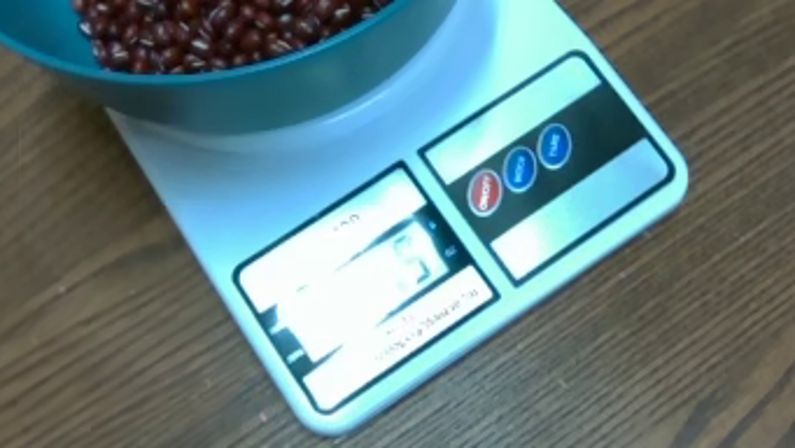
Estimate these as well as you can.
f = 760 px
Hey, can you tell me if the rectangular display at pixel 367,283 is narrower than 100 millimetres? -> Yes
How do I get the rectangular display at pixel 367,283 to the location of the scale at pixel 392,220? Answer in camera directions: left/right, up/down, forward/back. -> Right: 8 millimetres, up: 20 millimetres, forward: 5 millimetres
